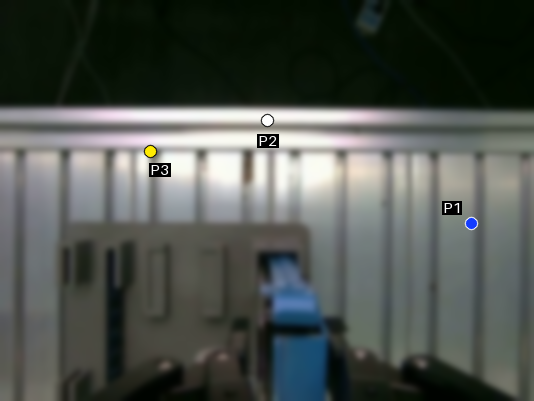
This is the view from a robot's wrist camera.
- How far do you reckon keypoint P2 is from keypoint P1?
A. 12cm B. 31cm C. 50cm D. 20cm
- D.
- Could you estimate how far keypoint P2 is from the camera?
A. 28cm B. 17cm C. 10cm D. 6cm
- A.
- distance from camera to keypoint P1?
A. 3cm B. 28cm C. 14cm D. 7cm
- B.
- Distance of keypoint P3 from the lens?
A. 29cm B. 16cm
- A.
